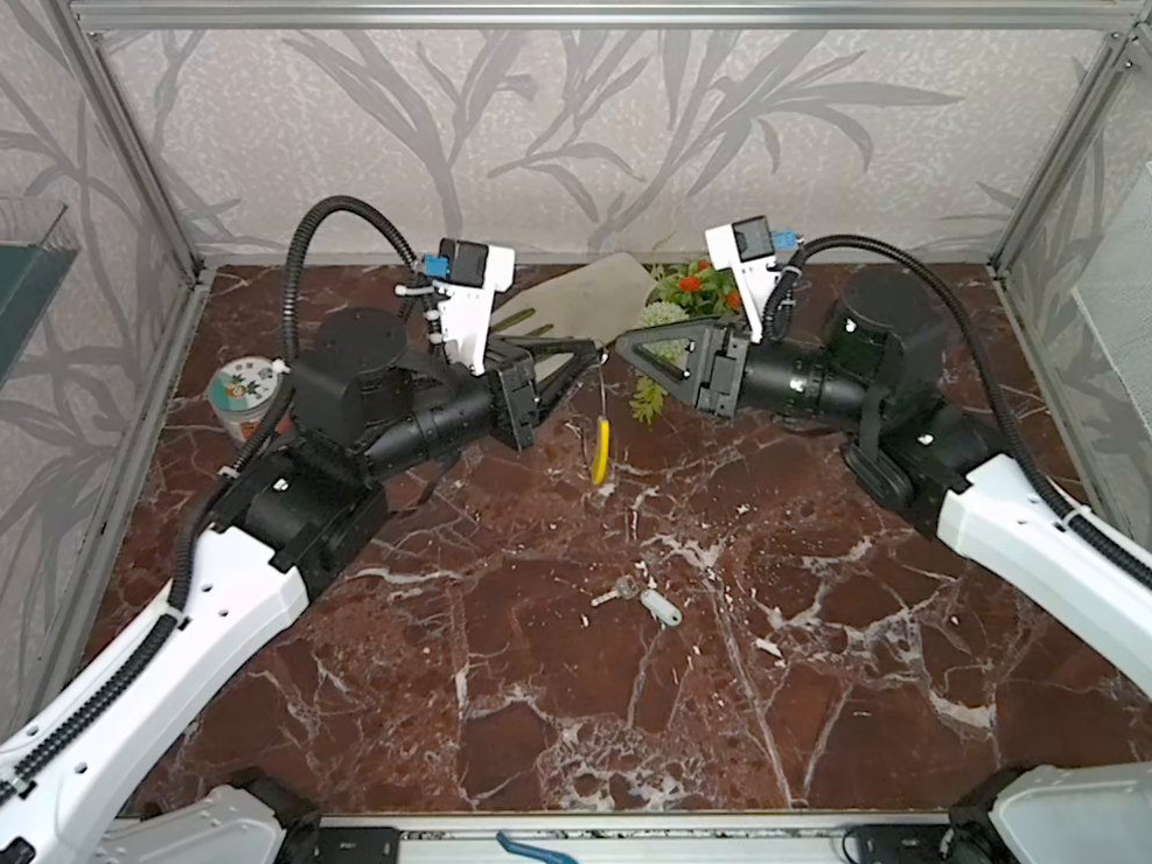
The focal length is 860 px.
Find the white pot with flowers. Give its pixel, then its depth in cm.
(686, 291), 99.6 cm
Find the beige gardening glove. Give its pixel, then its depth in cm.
(594, 299), 119.5 cm
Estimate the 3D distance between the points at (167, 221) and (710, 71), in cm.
75.6
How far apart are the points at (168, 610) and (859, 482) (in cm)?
44.2
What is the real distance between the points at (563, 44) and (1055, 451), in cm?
77.6
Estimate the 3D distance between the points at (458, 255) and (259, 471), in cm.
18.9
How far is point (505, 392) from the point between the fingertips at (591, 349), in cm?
10.9
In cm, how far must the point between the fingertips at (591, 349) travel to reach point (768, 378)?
13.5
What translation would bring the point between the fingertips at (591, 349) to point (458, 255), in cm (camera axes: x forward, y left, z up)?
-7.9, 9.4, 6.6
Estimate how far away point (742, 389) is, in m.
0.64
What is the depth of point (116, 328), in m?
1.11
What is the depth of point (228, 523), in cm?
51.0
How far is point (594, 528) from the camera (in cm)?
97.2
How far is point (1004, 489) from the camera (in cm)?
53.5
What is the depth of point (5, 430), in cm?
88.9
